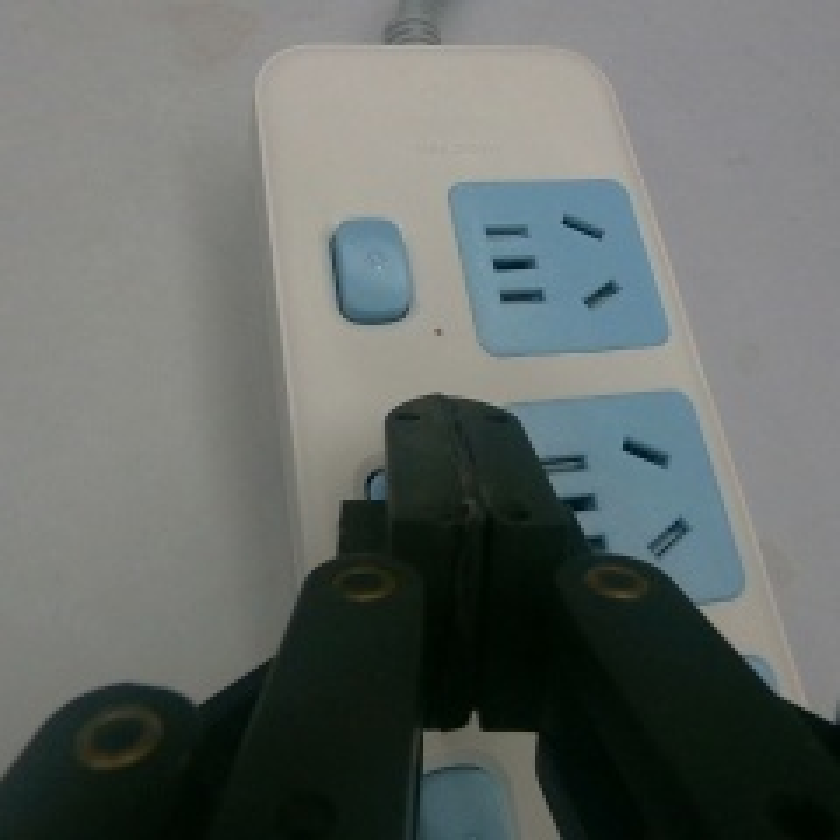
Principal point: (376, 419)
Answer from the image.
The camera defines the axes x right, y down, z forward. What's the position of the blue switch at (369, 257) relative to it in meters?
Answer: (-0.001, -0.026, 0.123)
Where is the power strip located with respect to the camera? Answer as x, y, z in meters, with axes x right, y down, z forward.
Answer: (0.017, -0.022, 0.126)
